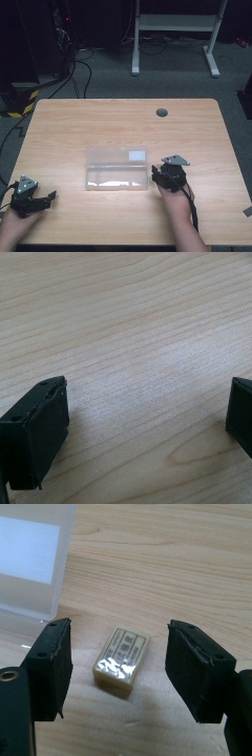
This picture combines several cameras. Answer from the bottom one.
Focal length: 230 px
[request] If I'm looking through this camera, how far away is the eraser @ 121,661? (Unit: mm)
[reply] Estimated at 123 mm.
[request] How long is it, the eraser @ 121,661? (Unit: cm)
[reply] around 3.3 cm
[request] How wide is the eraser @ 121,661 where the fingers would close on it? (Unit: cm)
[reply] 2.2 cm
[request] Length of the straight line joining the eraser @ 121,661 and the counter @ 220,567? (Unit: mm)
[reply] Straight line: 119 mm.
